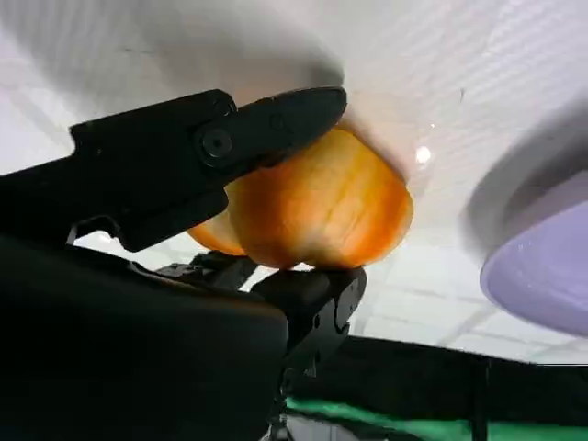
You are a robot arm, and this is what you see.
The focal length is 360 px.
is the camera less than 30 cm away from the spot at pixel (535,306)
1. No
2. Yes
2.
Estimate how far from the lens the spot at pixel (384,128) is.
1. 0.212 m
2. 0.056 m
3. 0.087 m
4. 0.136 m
4.
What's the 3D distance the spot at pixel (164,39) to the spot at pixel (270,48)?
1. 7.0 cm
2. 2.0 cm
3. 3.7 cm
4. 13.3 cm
3.
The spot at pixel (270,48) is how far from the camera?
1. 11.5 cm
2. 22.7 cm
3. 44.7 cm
1.
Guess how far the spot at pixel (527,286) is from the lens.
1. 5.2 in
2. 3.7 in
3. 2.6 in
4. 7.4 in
4.
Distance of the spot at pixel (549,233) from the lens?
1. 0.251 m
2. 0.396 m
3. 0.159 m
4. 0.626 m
3.
